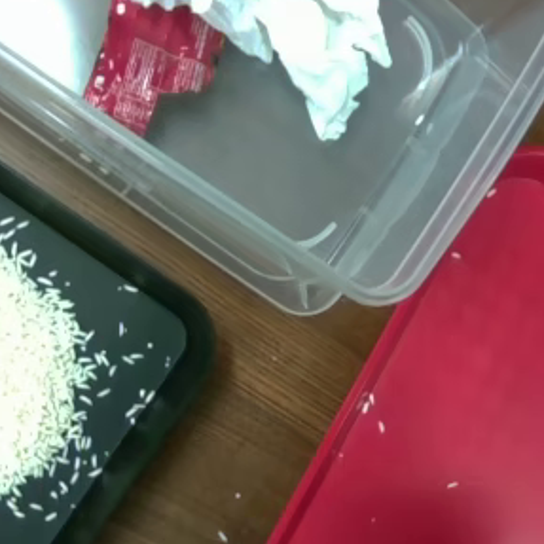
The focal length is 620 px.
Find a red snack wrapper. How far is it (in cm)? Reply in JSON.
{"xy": [162, 46], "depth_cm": 28.3}
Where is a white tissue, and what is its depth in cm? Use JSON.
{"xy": [300, 16], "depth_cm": 29.0}
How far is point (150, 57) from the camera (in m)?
0.283
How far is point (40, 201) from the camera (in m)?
0.290
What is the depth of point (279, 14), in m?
0.287
